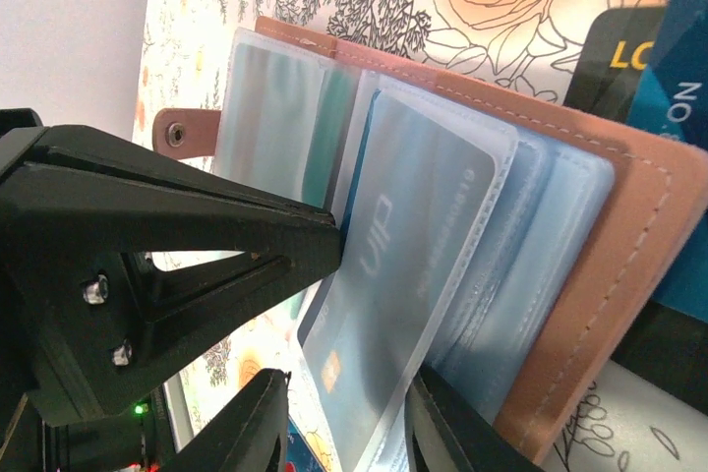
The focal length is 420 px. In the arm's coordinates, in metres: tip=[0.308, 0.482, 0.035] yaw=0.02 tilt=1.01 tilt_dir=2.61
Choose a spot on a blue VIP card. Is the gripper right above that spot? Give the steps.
Blue VIP card: at (695, 100)
Spot straight below the gripper: (383, 382)
Gap right in the picture ≈ 0.058 m
Gap up in the picture ≈ 0.052 m
Picture right, in the arm's axes = (cos(yaw), sin(yaw)) = (cos(0.02), sin(0.02)) = (1.000, 0.020)
Picture up, in the arm's axes = (-sin(yaw), cos(yaw)) = (-0.020, 1.000)
Move = gap right · picture right + gap up · picture up = 0.058 · (1.000, 0.020) + 0.052 · (-0.020, 1.000) = (0.057, 0.053) m
New position = tip + move = (0.308, 0.482) + (0.057, 0.053) = (0.365, 0.535) m
Distance to move = √(0.057² + 0.053²) = 0.078 m
Lined up (within 0.02 m)? 0.078 ≥ 0.02, so no
